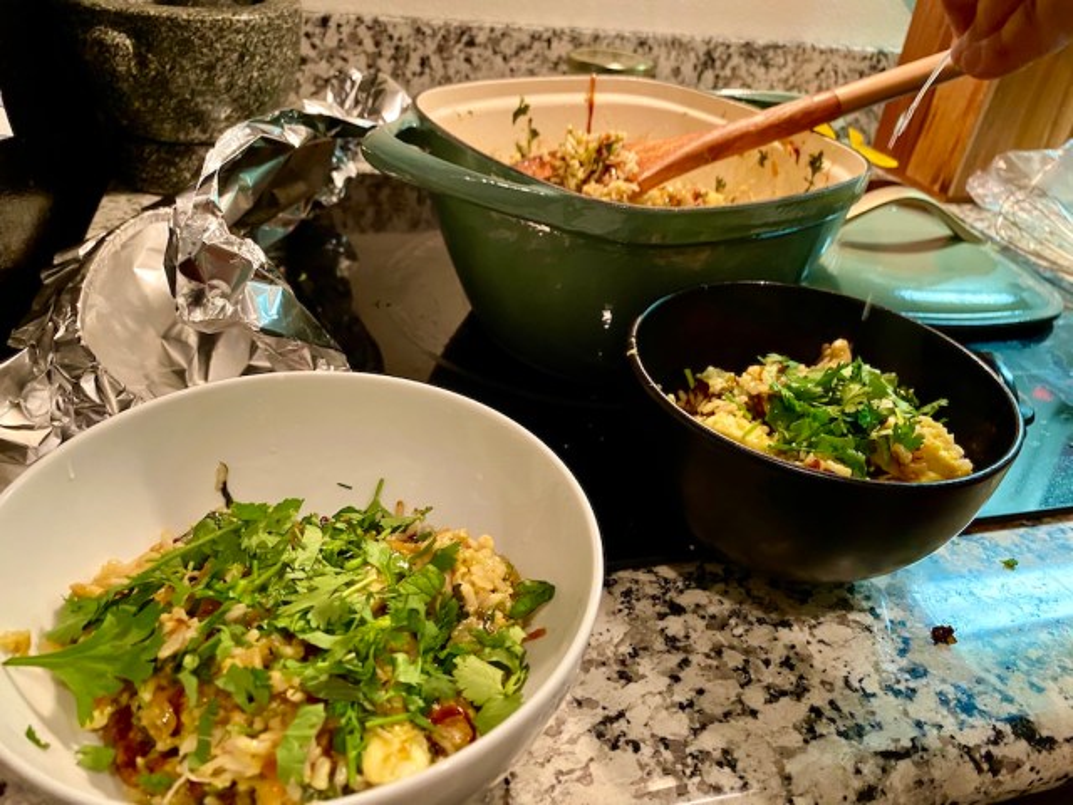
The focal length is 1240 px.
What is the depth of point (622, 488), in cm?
54.8
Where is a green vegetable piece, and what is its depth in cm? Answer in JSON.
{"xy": [299, 742], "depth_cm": 37.5}
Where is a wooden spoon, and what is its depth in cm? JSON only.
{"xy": [770, 121], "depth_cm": 62.1}
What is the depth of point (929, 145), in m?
0.925
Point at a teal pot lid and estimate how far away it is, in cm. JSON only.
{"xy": [933, 267], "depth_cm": 73.1}
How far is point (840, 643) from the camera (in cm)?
48.5
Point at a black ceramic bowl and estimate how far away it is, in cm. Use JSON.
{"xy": [790, 493], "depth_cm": 44.9}
